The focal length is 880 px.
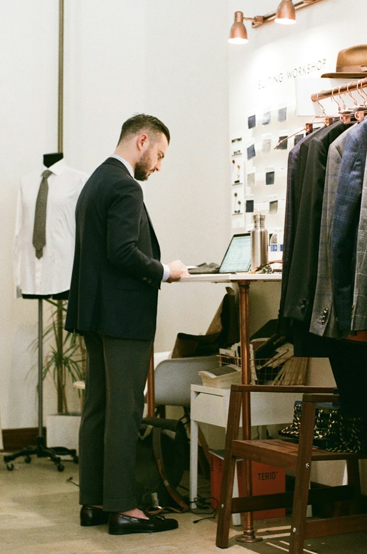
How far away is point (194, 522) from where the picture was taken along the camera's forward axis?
371 centimetres

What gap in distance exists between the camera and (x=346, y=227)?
2866 millimetres

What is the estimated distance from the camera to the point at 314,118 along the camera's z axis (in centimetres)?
407

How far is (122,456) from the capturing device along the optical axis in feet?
11.4

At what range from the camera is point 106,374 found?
11.6 feet

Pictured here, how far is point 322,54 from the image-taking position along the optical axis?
4.06 meters

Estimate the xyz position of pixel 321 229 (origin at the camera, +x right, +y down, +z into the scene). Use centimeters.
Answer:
(48, -16, 303)

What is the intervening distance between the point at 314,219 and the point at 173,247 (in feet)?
8.16

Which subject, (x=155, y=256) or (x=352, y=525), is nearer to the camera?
(x=352, y=525)

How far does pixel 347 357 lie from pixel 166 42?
3.13m

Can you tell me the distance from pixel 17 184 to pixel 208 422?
2.58 meters

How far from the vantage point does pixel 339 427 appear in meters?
3.21

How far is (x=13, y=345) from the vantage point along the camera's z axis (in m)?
5.69

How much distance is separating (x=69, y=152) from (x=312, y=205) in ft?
10.2

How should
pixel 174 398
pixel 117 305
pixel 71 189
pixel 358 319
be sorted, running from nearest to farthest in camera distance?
1. pixel 358 319
2. pixel 117 305
3. pixel 174 398
4. pixel 71 189

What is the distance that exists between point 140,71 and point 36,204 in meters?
1.29

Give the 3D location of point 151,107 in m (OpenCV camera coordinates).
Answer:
(-0.21, -1.11, 5.72)

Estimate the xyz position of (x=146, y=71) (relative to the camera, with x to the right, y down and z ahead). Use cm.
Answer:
(-24, -137, 580)

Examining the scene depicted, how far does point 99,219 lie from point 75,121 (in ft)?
8.20

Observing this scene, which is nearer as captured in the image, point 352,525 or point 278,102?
point 352,525

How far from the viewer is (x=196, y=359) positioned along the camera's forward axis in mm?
4349

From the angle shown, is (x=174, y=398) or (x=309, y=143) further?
(x=174, y=398)

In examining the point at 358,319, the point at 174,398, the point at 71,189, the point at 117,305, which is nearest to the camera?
the point at 358,319
